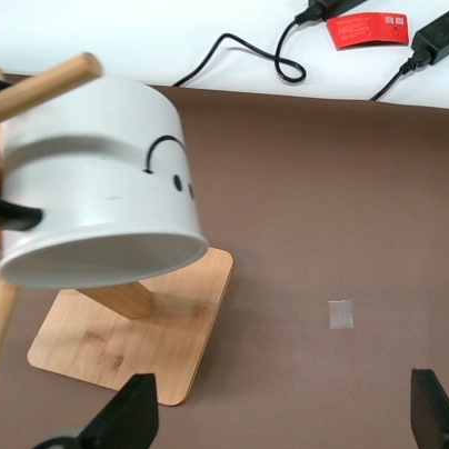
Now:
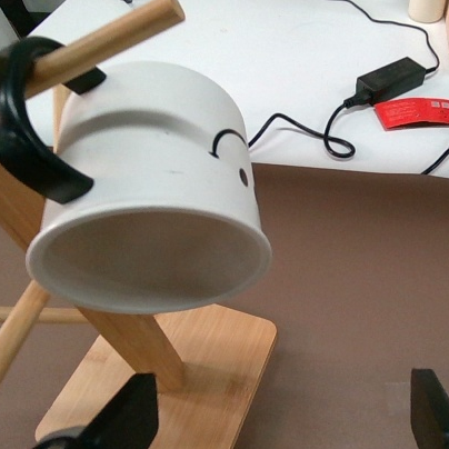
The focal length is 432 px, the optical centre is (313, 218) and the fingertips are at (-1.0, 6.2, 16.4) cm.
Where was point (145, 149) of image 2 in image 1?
[84, 177]
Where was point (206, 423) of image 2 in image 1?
[175, 342]
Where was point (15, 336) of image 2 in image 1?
out of view
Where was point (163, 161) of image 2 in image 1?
[102, 188]
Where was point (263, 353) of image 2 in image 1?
[222, 281]
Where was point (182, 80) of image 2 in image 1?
[112, 94]
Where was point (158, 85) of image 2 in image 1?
[89, 103]
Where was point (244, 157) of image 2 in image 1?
[179, 160]
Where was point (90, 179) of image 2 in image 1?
[39, 211]
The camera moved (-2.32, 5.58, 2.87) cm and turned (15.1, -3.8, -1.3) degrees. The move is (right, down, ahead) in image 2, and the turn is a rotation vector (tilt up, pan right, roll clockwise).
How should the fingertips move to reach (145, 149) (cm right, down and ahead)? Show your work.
Same point in image 1: (84, 177)
Lens distortion: small
With the camera's turn undone = (84, 177) rotated by (-15.1, 3.8, 1.3) degrees = (118, 286)
Shift in y = 286 − 149 = 137 px
Pixels from centre = 286 − 218 = 68 px
Depth = (focal length × move down − pixels from centre × move ahead) / shift = (432 × 5.58 − 68 × 2.87) / 137 = (2410.56 − 195.16) / 137 = 2215.4 / 137 = 16.2 cm
Right of the camera = (x − centre x) × depth / focal length = (145 − 313) × 16.2 / 432 = -6.3 cm
Down from the camera = (y − centre y) × depth / focal length = (149 − 218) × 16.2 / 432 = -2.6 cm
Offset = (right, down, depth) − fingertips = (-6.3, -2.6, 16.2) − (-1.0, 6.2, 16.4) = (-5.3, -8.8, -0.2) cm
Between the fingers? no
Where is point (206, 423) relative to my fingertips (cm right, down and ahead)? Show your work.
Same point in image 1: (175, 342)
Lens distortion: small
With the camera's turn undone = (175, 342) rotated by (-15.1, 3.8, 1.3) degrees = (187, 471)
Shift in y = 471 − 423 = 48 px
Pixels from centre = 471 − 218 = 253 px
Depth = (focal length × move down − pixels from centre × move ahead) / shift = (432 × 5.58 − 253 × 2.87) / 48 = (2410.56 − 726.11) / 48 = 1684.45 / 48 = 35.1 cm
Right of the camera ≈ -8.8 cm
Down from the camera ≈ 16.8 cm
Offset = (right, down, depth) − fingertips = (-8.8, 16.8, 35.1) − (-1.0, 6.2, 16.4) = (-7.8, 10.6, 18.7) cm
Between the fingers? no
